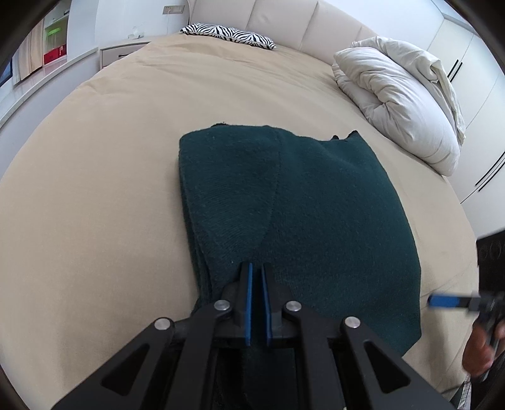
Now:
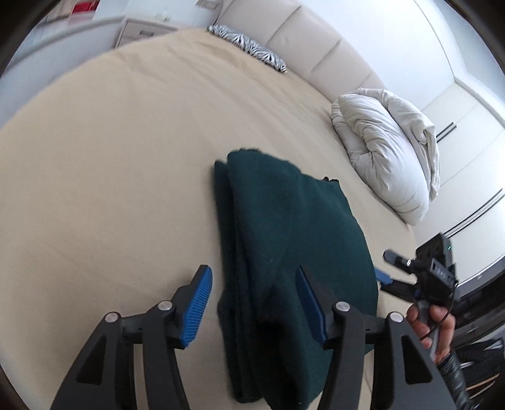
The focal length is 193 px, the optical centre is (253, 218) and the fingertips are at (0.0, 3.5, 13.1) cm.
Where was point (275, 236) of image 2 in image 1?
[243, 228]
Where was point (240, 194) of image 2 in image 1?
[188, 186]
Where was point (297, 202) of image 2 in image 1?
[282, 173]
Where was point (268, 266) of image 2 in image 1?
[229, 270]
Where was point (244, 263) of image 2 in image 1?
[203, 268]
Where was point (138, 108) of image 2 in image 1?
[103, 126]
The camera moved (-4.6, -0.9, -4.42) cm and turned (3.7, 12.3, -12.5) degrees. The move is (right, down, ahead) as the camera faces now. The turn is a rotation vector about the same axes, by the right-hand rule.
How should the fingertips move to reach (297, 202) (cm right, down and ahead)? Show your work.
In image 1: (282, 173)
Lens distortion: small
Corrected for the turn = (282, 173) rotated by (-3.7, -12.3, 12.5) degrees = (248, 189)
Shift in x = 248 - 297 = -49 px
Pixels from centre = 248 - 253 = -5 px
Depth = (focal length * move right - pixels from centre * move ahead) / shift = (193 * (-4.6) - (-5) * (-4.42)) / (-49) = (-887.8 - 22.1) / (-49) = -909.9 / (-49) = 18.6 cm
Right of the camera ~ 4.4 cm
Down from the camera ~ -1.5 cm
From the fingertips = (right, down, depth) - fingertips = (4.4, -1.5, 18.6) - (0.0, 3.5, 13.1) = (4.4, -5.0, 5.5) cm
Would closing now pinch that exact spot? no
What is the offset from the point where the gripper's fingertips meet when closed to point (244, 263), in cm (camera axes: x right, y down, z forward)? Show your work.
In image 1: (203, 268)
Lens distortion: small
Corrected for the turn = (203, 268) rotated by (-3.7, -12.3, 12.5) degrees = (142, 268)
Shift in x = 142 - 244 = -102 px
Pixels from centre = 142 - 253 = -111 px
Depth = (focal length * move right - pixels from centre * move ahead) / shift = (193 * (-4.6) - (-111) * (-4.42)) / (-102) = (-887.8 - 490.62) / (-102) = -1378.42 / (-102) = 13.5 cm
Right of the camera = (x - centre x) * depth / focal length = (244 - 253) * 13.5 / 193 = -0.6 cm
Down from the camera = (y - centre y) * depth / focal length = (263 - 218) * 13.5 / 193 = 3.1 cm
From the fingertips = (right, down, depth) - fingertips = (-0.6, 3.1, 13.5) - (0.0, 3.5, 13.1) = (-0.6, -0.4, 0.4) cm
Would closing now pinch that exact spot? maybe
